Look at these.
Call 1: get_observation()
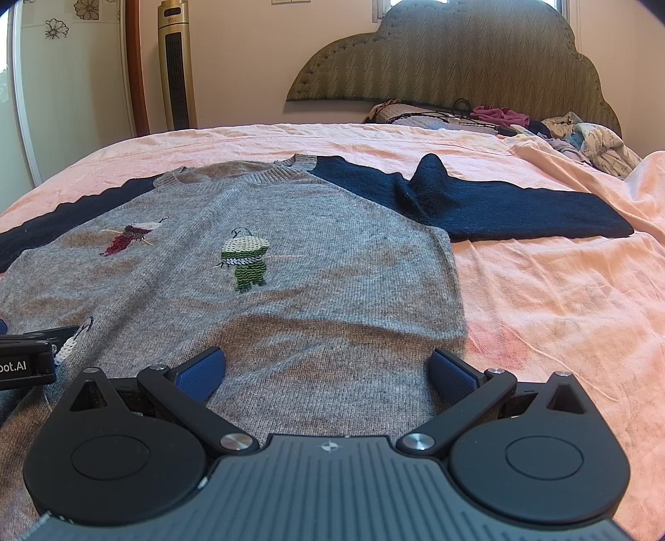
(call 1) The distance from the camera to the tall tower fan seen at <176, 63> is 85.5 centimeters.
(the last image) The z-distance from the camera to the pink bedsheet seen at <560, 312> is 15.2 centimeters.
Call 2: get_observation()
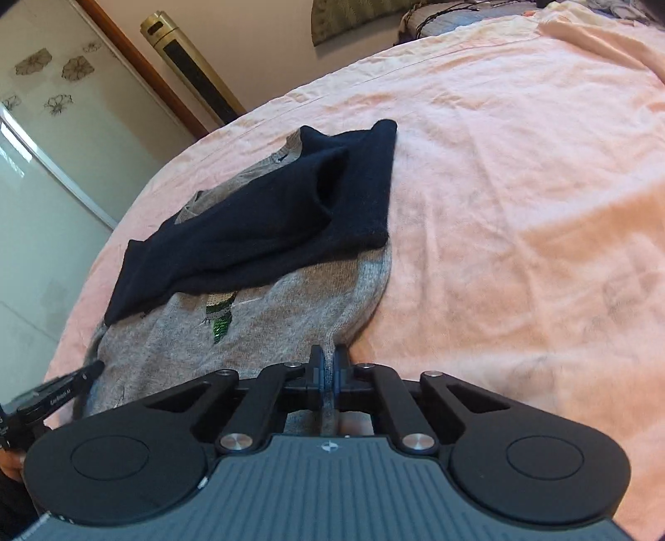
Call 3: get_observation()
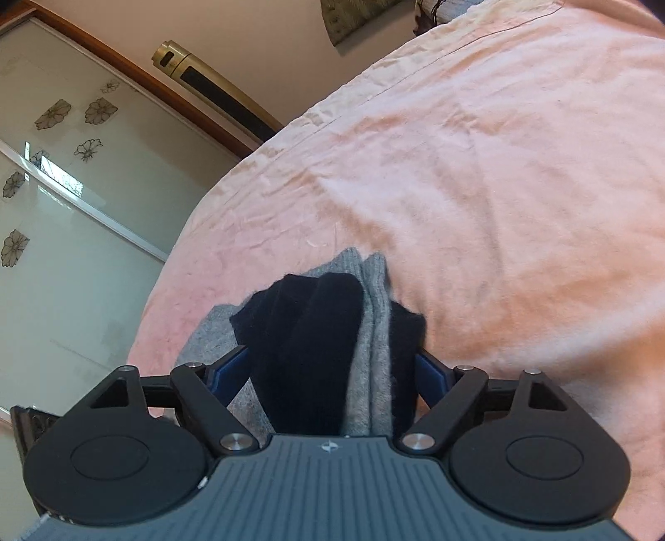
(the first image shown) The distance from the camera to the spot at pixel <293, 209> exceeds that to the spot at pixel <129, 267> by 6.4 centimeters.
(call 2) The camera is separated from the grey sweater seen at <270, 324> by 18.3 centimeters.
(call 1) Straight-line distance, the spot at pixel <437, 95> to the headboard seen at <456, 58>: 21.0 centimeters.
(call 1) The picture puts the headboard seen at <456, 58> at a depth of 101.7 centimeters.
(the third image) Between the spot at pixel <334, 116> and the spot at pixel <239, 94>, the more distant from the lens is the spot at pixel <239, 94>.
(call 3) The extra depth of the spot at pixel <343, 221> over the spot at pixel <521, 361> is 14.5 centimeters.
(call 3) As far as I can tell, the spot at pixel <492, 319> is 11.8 centimeters from the camera.
